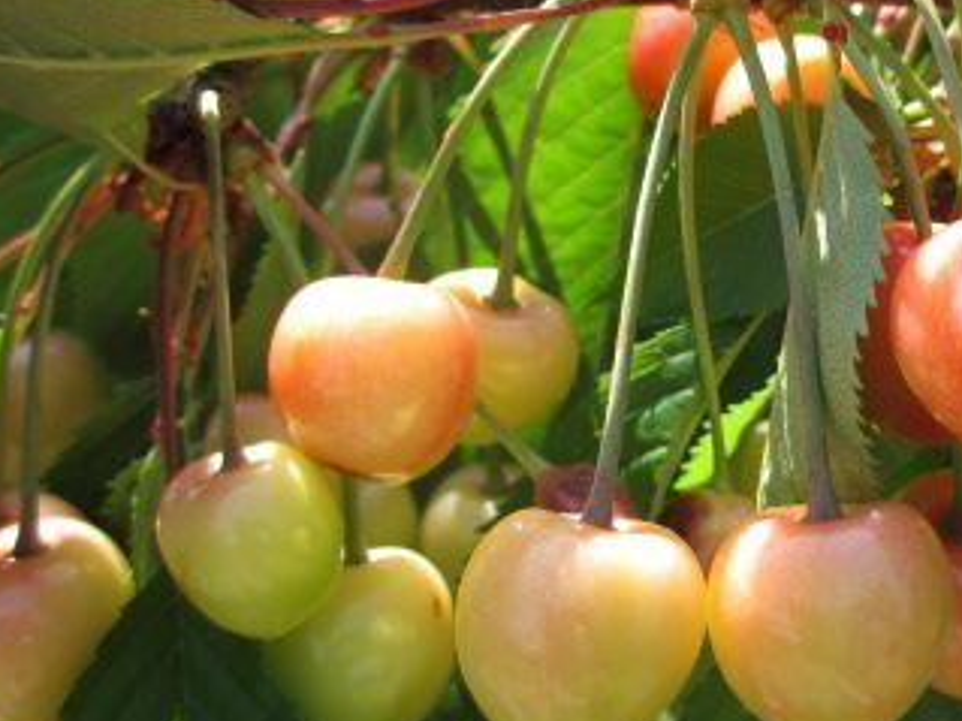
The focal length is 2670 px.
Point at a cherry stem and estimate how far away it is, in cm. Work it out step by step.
Location: (797, 291)
Edges: (743, 19), (827, 520)
Size in pixels = sqrt((827 - 743)^2 + (520 - 19)^2) = 508 px
Actual size ≈ 4.4 cm
Distance = focal length * actual size / size in pixels = 2670 * 4.4 / 508 = 23.1 cm
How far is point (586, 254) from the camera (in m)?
0.324
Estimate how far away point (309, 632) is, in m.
0.271
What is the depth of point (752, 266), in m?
0.288
